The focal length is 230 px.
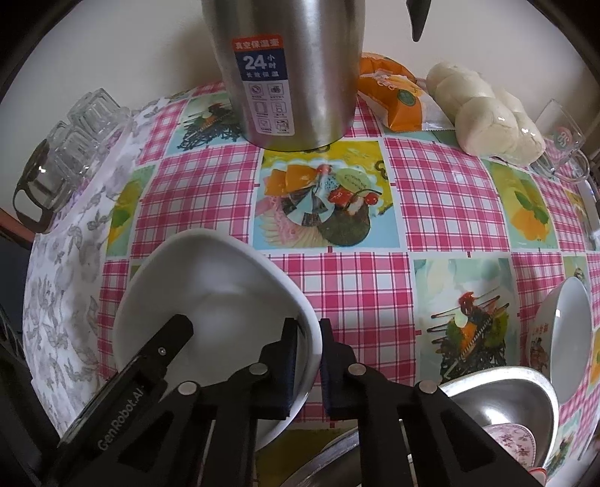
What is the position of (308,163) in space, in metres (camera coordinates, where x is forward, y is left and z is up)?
(0.192, -0.004, 0.089)

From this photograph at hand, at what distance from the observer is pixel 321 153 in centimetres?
19.5

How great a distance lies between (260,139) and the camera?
190 mm

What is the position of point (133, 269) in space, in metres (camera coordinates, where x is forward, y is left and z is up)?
(0.170, 0.158, -0.005)

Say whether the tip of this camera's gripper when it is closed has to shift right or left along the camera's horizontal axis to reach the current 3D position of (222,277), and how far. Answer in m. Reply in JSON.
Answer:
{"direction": "left", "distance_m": 0.053}

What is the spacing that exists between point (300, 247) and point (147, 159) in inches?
8.89

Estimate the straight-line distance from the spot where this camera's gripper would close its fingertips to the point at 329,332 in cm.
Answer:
3.0

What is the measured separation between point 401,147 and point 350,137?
2.05 inches

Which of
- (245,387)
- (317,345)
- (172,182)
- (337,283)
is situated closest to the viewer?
(245,387)

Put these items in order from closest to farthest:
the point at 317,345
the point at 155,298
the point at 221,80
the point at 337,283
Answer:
the point at 317,345 → the point at 155,298 → the point at 337,283 → the point at 221,80

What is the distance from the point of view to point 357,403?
65 mm

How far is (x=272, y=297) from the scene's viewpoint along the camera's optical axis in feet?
0.452

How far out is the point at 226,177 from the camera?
0.625ft

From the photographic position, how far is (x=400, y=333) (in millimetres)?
148

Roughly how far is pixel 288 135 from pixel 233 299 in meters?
0.143

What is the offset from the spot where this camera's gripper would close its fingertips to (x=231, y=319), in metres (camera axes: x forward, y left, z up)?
(0.021, 0.051, -0.001)

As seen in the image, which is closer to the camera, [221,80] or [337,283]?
[337,283]

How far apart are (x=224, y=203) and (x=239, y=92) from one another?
0.096 meters

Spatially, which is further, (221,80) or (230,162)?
(221,80)

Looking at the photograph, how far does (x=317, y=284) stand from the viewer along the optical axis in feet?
0.528

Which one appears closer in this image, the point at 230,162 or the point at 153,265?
the point at 153,265

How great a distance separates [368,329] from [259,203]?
0.127 metres

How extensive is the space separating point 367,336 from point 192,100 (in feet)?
1.183

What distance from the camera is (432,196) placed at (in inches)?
6.89

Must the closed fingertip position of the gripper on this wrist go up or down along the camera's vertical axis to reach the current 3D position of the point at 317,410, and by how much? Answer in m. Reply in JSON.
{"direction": "down", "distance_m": 0.065}

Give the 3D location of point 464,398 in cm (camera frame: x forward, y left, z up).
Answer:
(8.2, -8.3, -7.0)

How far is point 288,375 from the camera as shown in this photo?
0.253 ft
